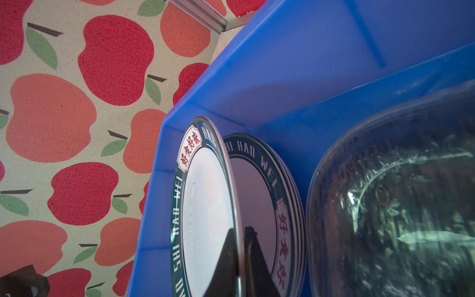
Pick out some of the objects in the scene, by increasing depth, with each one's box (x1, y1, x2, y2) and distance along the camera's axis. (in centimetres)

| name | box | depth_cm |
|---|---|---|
| clear glass container | [307, 81, 475, 297] | 9.1 |
| blue plastic bin | [129, 0, 475, 297] | 12.6 |

